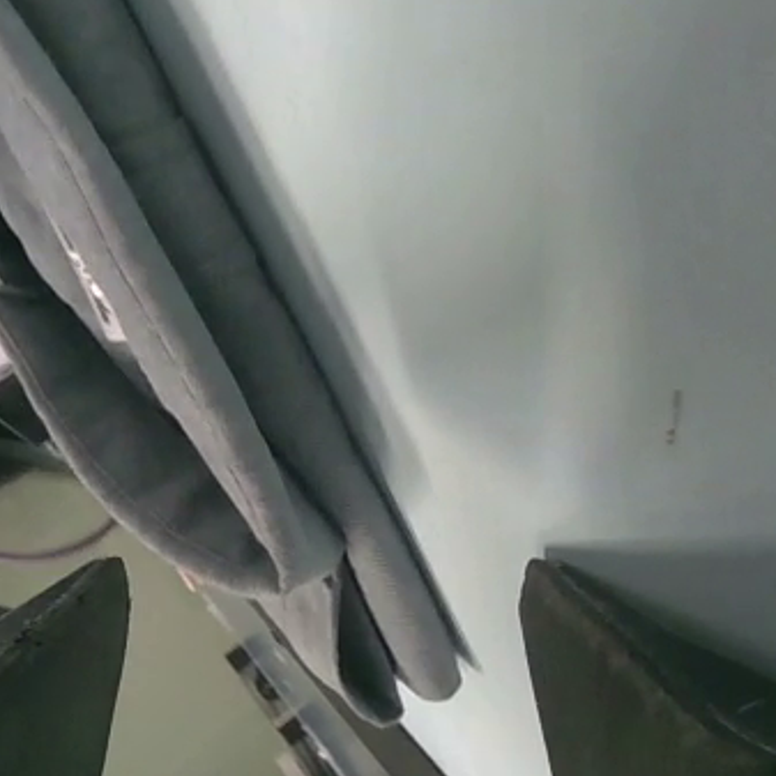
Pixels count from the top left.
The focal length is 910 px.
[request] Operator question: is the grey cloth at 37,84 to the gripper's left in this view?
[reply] yes
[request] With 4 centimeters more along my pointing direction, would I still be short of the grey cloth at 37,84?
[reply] yes
